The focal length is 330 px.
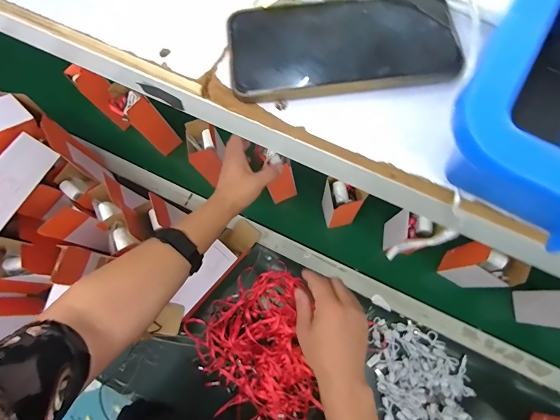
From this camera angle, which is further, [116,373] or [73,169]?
[116,373]

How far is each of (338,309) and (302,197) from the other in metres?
0.46

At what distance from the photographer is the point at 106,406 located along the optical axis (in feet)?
2.27

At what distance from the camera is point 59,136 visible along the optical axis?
0.67m

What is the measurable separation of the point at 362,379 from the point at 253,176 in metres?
0.32

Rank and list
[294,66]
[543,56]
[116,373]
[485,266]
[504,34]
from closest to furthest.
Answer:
[504,34] < [543,56] < [294,66] < [485,266] < [116,373]

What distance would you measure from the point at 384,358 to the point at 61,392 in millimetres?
578

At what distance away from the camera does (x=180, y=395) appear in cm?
70.4

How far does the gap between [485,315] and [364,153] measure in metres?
0.76

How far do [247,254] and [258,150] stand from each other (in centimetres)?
25.1

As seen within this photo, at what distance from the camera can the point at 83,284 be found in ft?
1.31

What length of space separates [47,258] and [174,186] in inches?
12.39

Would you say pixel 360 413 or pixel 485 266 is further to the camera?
pixel 485 266

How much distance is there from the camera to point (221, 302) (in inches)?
28.90

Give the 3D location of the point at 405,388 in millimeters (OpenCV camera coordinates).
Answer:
(247, 351, 648)

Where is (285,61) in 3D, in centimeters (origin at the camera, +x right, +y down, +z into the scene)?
(0.4, -10.6, 23.9)

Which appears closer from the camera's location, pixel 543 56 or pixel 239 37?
pixel 543 56

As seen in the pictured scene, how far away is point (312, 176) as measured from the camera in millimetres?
831

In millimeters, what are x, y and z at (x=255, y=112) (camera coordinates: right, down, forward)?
(-17, -69, 236)

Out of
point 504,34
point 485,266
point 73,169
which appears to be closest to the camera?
point 504,34

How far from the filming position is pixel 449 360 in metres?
0.67

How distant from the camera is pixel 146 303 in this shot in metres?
0.42

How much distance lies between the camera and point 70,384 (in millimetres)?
315
